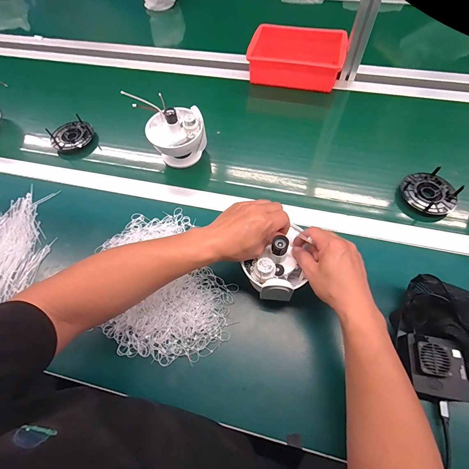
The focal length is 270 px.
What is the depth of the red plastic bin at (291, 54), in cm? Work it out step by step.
Edges: (246, 52), (345, 60)
Actual size ≈ 27.0 cm
Apparent size = √((345 - 246)² + (60 - 52)²) = 99 px
Distance = focal length × actual size / apparent size = 270 × 27.0 / 99 = 73.6 cm
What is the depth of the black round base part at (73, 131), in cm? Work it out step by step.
Edges: (51, 145), (90, 124)
Actual size ≈ 11.0 cm
Apparent size = √((90 - 51)² + (145 - 124)²) = 44 px
Distance = focal length × actual size / apparent size = 270 × 11.0 / 44 = 67.5 cm
